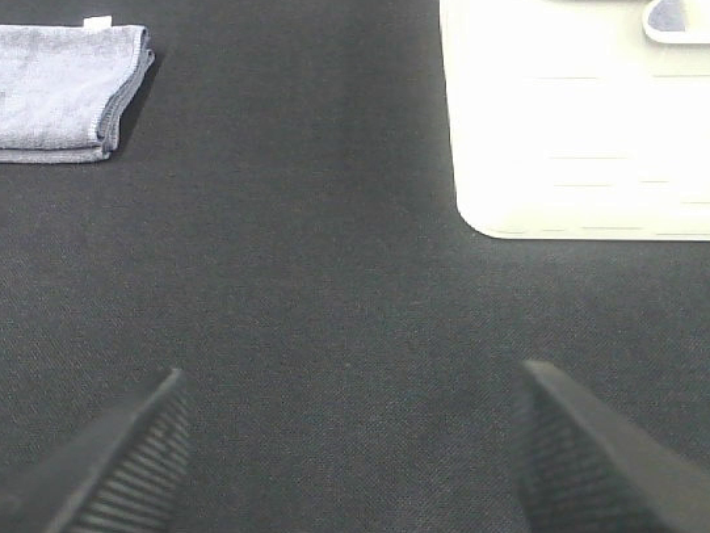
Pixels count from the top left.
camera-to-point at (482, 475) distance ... 14.2 inches
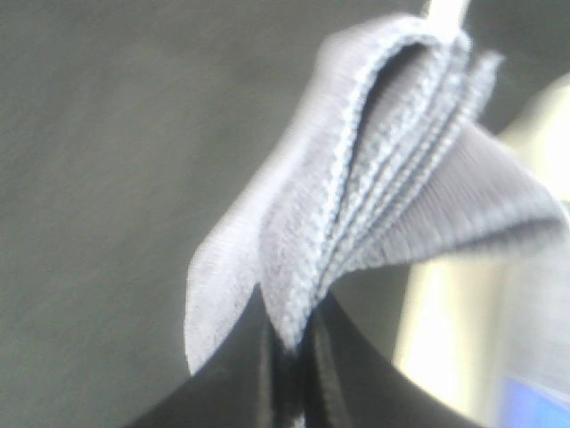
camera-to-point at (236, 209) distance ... 17.9 inches
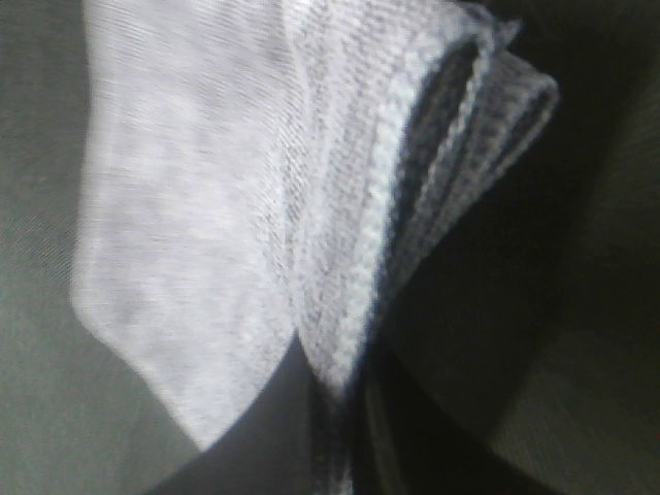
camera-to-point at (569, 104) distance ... 5.1 inches
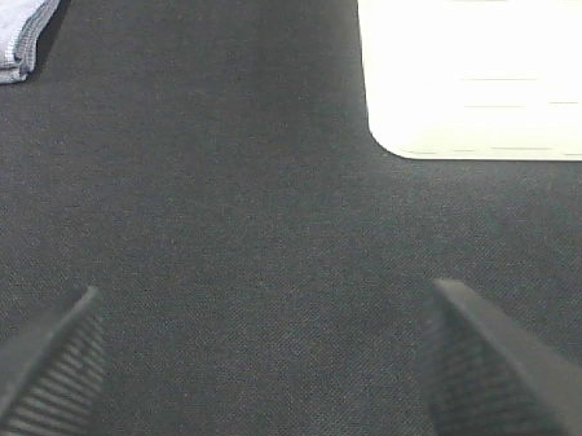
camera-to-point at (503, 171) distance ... 18.1 inches
